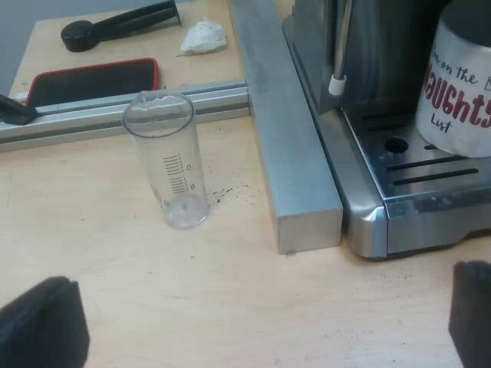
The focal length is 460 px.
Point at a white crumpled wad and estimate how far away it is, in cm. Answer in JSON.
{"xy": [204, 34], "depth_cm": 57.7}
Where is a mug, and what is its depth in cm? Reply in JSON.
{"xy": [459, 96], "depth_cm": 32.9}
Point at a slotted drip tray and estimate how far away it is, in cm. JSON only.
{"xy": [430, 175], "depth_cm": 35.6}
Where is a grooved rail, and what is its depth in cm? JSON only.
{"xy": [115, 116], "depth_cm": 48.1}
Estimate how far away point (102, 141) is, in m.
0.49
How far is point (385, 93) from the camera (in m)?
0.41
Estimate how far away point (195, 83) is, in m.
0.55
